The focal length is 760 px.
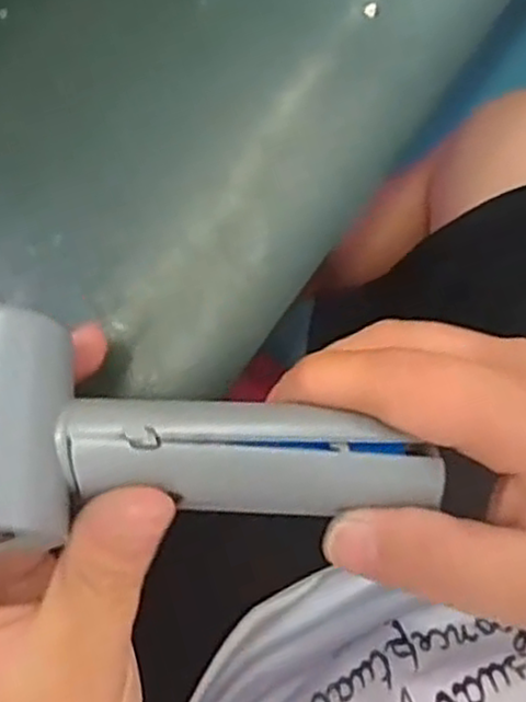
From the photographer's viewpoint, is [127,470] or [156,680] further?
[156,680]

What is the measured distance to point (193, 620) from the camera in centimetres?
47.4

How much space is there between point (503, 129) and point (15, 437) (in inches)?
20.28

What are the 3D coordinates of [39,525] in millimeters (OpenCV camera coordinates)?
(-55, 41, 195)

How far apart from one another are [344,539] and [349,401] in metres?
0.037

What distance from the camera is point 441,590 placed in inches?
8.60

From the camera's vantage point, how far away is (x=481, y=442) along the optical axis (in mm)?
219

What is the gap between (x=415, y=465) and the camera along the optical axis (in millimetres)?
227

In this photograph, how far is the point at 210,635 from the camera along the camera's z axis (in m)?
0.471

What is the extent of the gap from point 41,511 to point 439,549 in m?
0.105

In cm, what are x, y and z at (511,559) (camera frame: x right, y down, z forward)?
(6.4, 5.1, 21.8)

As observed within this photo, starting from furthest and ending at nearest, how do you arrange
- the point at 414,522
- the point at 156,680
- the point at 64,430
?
the point at 156,680 > the point at 414,522 > the point at 64,430

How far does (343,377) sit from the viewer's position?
0.725ft

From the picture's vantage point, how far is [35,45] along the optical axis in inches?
12.30

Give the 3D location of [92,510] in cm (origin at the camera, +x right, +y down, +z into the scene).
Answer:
(-4.3, 3.8, 19.7)

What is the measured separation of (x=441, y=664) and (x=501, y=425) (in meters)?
0.167

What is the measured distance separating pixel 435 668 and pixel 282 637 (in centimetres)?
10.3

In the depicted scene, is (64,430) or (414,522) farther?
(414,522)

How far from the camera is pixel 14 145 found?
0.314 meters

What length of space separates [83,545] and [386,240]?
1.927 feet

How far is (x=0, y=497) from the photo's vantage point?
18.9 cm

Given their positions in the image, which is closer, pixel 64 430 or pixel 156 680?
pixel 64 430

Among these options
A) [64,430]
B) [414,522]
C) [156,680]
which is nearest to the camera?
[64,430]
